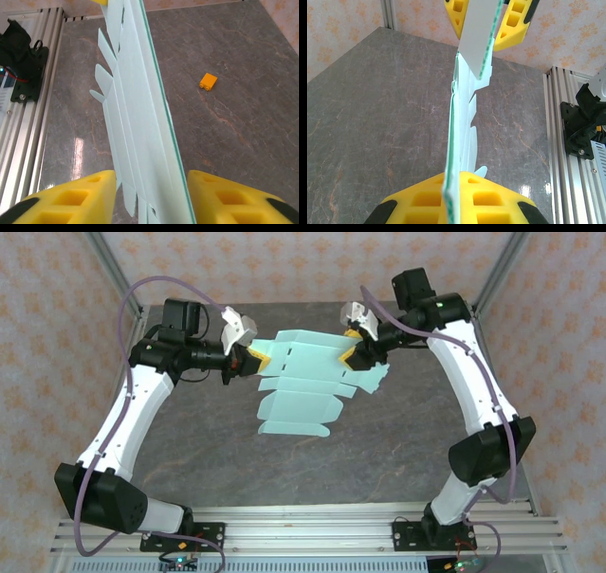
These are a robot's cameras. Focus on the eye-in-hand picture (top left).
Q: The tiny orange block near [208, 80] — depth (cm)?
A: about 47.3 centimeters
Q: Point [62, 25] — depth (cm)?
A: about 64.7 centimeters
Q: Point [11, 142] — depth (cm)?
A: about 43.1 centimeters
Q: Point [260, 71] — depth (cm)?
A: about 50.1 centimeters
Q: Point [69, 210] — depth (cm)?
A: about 5.9 centimeters
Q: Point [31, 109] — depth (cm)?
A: about 47.2 centimeters
